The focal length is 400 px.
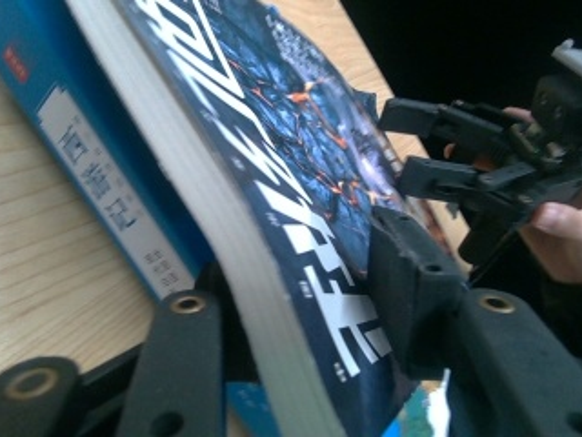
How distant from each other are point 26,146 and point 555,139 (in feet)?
0.937

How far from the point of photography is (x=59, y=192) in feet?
0.479

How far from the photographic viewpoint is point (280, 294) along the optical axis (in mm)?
73

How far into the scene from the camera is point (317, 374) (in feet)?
0.230

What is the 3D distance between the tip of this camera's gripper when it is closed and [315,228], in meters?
0.018

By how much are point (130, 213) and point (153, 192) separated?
1.2 centimetres

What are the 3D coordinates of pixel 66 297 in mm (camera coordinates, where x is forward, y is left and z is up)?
(134, 78, -28)

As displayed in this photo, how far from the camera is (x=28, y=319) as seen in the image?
12.3cm

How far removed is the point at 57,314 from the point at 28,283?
0.045ft

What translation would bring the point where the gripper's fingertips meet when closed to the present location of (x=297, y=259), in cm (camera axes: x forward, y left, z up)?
(-3.3, 0.5, -0.1)

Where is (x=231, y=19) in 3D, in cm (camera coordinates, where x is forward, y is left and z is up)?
(17.8, 2.7, 9.0)

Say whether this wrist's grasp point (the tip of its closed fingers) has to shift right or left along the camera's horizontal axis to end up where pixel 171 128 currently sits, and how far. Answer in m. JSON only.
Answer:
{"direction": "left", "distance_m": 0.030}

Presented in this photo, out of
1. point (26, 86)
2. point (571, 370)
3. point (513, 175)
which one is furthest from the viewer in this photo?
point (513, 175)

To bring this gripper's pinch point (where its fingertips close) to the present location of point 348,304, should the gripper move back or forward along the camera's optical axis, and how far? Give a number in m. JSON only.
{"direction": "back", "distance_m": 0.024}

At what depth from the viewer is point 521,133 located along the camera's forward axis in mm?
273

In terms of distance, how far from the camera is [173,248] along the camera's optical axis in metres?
0.124

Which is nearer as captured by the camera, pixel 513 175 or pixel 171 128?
pixel 171 128

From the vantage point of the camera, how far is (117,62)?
80 millimetres

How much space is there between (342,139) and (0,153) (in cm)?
15.4

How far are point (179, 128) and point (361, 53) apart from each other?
1.492 feet

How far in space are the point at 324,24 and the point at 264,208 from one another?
0.403 meters

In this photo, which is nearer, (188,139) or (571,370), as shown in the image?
(571,370)

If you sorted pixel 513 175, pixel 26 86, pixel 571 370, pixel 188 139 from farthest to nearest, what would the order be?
1. pixel 513 175
2. pixel 26 86
3. pixel 188 139
4. pixel 571 370

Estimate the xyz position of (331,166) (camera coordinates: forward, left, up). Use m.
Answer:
(0.184, -0.019, 0.024)

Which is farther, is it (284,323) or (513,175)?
(513,175)

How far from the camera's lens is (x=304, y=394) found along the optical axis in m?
0.071

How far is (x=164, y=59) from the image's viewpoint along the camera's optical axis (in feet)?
0.268
